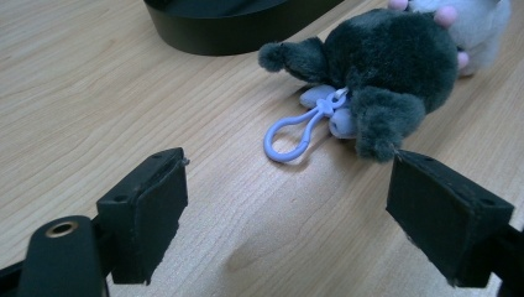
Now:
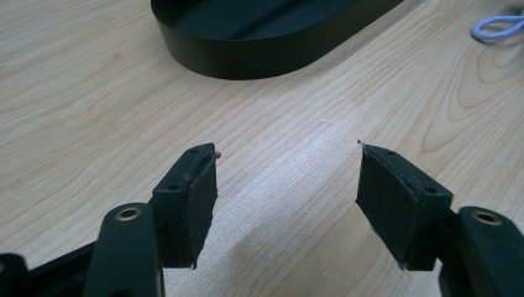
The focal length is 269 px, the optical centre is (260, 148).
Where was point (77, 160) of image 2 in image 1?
[81, 128]
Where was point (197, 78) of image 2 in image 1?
[185, 56]
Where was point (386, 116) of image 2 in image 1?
hidden
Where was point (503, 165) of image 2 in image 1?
[449, 111]
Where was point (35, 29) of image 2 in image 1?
[35, 22]
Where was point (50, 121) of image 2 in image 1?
[55, 99]
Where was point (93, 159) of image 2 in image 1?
[95, 126]
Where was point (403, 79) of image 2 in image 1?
hidden
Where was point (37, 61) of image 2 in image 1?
[40, 50]
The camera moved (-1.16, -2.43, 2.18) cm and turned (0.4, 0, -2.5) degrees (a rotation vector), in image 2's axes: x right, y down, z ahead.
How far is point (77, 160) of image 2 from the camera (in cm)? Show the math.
In image 1: (81, 128)
Lens distortion: small
With the camera's turn undone = (81, 128) rotated by (-0.4, 0, 2.5) degrees = (82, 122)
Disparity in y = 122 - 160 = -38 px
Pixels from centre = 122 - 148 = -26 px
Depth = (focal length * move down - pixels from centre * move ahead) / disparity = (269 * (-2.43) - (-26) * 2.18) / (-38) = (-653.67 - (-56.68)) / (-38) = -596.99 / (-38) = 15.7 cm
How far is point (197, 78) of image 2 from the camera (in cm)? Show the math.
In image 1: (185, 56)
Lens distortion: small
With the camera's turn undone = (185, 56) rotated by (-0.4, 0, 2.5) degrees = (189, 55)
Disparity in y = 55 - 78 = -23 px
Pixels from centre = 55 - 148 = -93 px
Depth = (focal length * move down - pixels from centre * move ahead) / disparity = (269 * (-2.43) - (-93) * 2.18) / (-23) = (-653.67 - (-202.74)) / (-23) = -450.93 / (-23) = 19.6 cm
